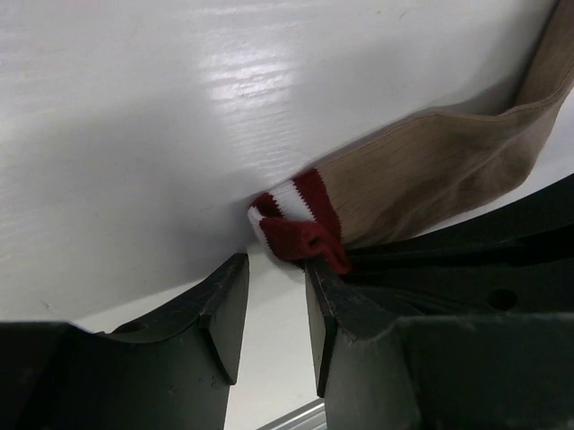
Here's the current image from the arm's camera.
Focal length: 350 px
**Question:** When the sock at (433, 166) is pulled away from the red-and-white striped cuff, which side of the sock at (433, 166) goes first, right or left?
**Answer:** Right

**Question:** To check whether a tray fits between them, you run a ruler from the red-and-white striped cuff toward the sock at (433, 166). Which way in the picture does it point, left or right?
**Answer:** Right

